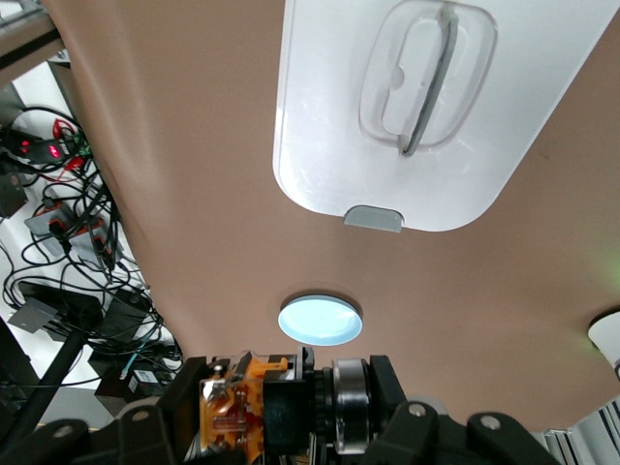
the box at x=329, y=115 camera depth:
33.9 cm
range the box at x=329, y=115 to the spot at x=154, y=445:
29.9 cm
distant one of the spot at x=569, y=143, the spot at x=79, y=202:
The spot at x=79, y=202
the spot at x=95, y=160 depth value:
58.4 cm
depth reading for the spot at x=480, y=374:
95.5 cm
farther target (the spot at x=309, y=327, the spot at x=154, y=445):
The spot at x=309, y=327
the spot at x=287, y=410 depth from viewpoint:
13.7 cm
